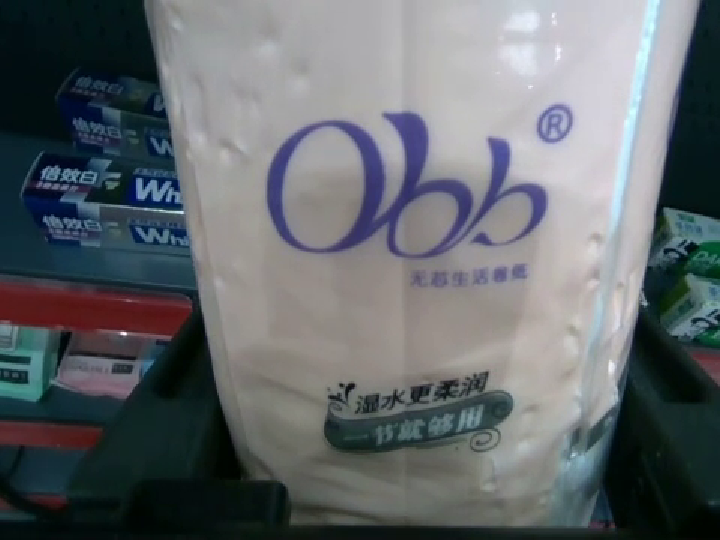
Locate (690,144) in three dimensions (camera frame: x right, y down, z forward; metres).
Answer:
(0.384, -0.145, 0.567)

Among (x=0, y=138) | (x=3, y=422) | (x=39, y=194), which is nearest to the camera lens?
(x=39, y=194)

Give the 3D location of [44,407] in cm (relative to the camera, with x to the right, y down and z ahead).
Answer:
(-44.2, 19.3, 70.4)

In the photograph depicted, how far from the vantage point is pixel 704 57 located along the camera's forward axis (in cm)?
51.0

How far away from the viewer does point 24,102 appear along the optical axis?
0.457m

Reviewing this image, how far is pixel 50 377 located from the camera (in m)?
0.715

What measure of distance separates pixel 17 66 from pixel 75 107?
124 millimetres

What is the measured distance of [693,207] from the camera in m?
0.580

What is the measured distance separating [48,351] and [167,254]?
44.3 centimetres

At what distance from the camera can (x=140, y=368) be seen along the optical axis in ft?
2.375

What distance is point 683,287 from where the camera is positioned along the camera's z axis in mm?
435

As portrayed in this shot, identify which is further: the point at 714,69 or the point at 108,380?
the point at 108,380

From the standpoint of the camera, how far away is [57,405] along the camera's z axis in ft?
2.328

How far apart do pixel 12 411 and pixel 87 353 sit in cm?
11.8

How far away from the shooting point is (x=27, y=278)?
36.9cm

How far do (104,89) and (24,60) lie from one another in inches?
5.19

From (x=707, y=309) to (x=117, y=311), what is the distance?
483 mm

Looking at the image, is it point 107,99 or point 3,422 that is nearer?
point 107,99

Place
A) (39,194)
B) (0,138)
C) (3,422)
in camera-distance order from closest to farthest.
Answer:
(39,194) < (0,138) < (3,422)

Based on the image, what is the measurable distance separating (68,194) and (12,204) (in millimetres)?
91

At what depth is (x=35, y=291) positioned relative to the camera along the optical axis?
0.370 meters

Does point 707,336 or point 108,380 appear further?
point 108,380

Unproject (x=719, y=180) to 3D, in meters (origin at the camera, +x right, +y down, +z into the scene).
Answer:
(0.428, -0.107, 0.583)
